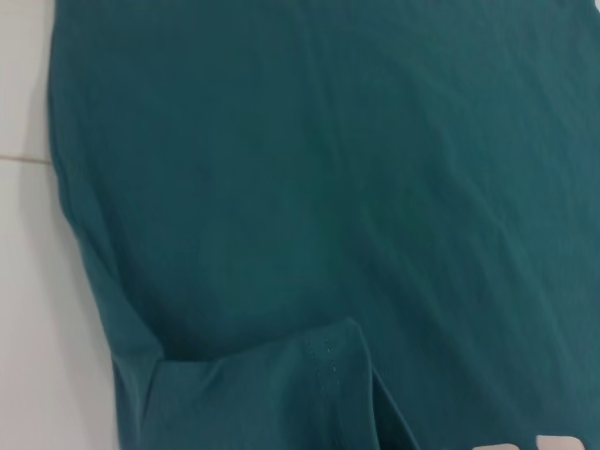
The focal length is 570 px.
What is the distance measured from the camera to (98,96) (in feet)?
1.043

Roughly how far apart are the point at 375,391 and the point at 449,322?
0.067 m

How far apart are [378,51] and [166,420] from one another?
31.5 centimetres

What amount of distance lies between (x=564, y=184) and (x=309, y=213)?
0.710 ft

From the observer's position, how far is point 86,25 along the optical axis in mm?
340

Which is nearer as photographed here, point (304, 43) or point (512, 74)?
point (304, 43)

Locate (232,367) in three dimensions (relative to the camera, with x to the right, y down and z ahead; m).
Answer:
(-0.027, 0.061, 0.252)

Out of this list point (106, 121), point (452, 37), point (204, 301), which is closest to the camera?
point (204, 301)

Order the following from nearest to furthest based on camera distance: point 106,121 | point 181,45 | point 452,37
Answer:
point 106,121
point 181,45
point 452,37

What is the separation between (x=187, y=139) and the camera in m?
0.324

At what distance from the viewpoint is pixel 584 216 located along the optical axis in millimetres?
412

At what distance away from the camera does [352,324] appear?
0.959 feet

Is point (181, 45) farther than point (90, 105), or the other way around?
point (181, 45)

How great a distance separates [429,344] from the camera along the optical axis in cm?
30.4

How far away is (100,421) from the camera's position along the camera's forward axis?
0.756ft

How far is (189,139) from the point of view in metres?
0.325

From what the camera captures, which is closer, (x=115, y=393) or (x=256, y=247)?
(x=115, y=393)

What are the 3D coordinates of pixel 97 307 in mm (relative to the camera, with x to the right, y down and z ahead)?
(-87, 35, 254)

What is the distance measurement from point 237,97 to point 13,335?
191 mm

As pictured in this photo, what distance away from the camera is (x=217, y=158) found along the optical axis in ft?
1.063

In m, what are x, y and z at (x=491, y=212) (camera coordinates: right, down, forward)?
(0.131, -0.011, 0.380)

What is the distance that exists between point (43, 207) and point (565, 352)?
0.969ft

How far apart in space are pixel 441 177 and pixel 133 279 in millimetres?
215
